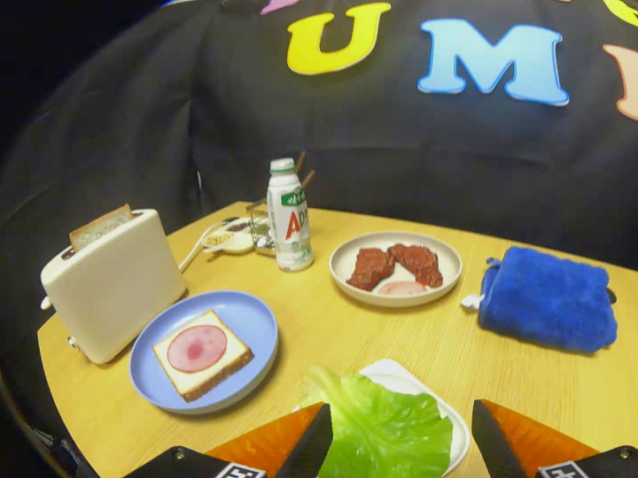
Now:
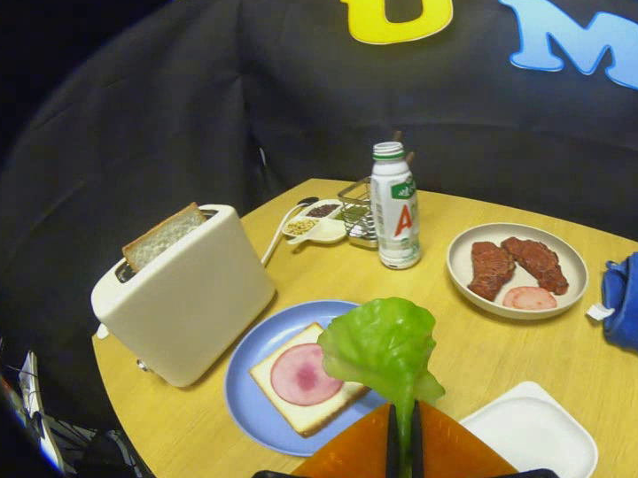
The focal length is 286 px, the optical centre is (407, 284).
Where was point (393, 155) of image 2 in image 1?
[285, 169]
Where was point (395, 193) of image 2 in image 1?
[285, 201]
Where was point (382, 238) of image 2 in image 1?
[276, 242]
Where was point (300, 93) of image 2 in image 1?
[237, 119]
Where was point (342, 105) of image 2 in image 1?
[269, 132]
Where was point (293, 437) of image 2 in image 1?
[176, 398]
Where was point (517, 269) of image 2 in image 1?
[397, 268]
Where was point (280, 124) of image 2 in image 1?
[217, 148]
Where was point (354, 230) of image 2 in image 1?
[260, 241]
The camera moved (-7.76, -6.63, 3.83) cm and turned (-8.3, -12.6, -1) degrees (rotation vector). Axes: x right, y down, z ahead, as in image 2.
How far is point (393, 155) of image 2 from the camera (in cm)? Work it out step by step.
Same point in image 1: (285, 169)
Lens distortion: too large to triangulate
Depth ≈ 30.8 cm
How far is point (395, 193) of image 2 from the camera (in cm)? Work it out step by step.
Same point in image 1: (285, 201)
Lens distortion: too large to triangulate
Depth ≈ 33.5 cm
